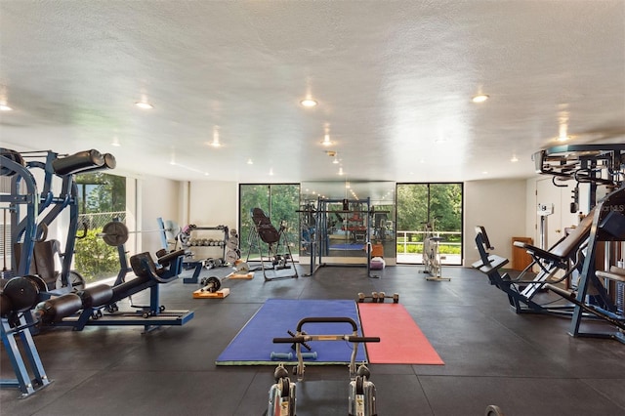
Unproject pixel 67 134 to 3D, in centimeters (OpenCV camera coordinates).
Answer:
(-308, -93, 407)

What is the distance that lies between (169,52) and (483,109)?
272 centimetres

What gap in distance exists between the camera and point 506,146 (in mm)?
4723

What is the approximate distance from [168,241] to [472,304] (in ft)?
23.7

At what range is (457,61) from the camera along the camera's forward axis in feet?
6.89

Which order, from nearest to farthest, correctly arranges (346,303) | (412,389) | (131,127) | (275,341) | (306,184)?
1. (275,341)
2. (412,389)
3. (131,127)
4. (346,303)
5. (306,184)

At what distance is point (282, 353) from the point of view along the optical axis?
10.1 ft

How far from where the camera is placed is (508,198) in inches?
346

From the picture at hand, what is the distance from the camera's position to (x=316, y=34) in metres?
1.81

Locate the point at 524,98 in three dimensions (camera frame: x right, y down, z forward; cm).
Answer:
(181, -93, 275)

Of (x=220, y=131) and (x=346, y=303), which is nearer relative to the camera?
(x=220, y=131)

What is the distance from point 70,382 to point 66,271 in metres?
1.68

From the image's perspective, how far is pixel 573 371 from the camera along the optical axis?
2801mm

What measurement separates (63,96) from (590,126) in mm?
5298

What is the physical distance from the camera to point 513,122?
3.48 metres

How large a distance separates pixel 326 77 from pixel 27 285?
267 cm

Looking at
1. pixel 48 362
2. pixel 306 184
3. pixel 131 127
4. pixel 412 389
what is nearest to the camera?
pixel 412 389

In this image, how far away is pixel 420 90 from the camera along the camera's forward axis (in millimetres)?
2615

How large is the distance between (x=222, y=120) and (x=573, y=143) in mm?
4686

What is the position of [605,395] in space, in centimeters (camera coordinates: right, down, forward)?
(221, 141, 243)

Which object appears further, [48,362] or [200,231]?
[200,231]

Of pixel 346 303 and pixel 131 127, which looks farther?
pixel 346 303

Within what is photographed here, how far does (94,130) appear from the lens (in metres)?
3.87
